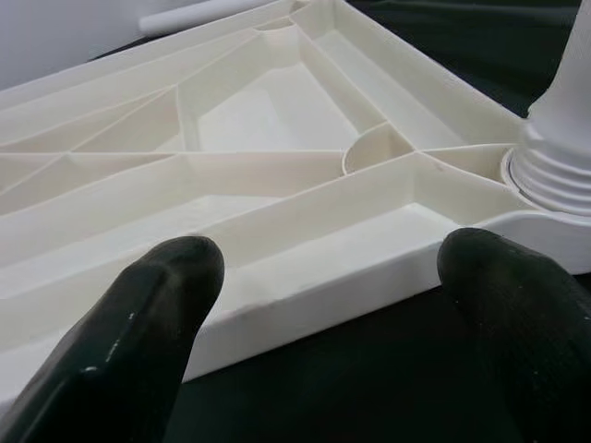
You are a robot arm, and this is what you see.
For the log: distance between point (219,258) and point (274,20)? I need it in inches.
approximately 9.6 inches
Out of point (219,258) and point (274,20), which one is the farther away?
point (274,20)
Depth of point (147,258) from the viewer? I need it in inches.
approximately 3.2 inches
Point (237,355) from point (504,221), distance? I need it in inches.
approximately 3.9 inches
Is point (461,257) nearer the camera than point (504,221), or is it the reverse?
point (461,257)
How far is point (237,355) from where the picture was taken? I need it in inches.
approximately 5.2 inches
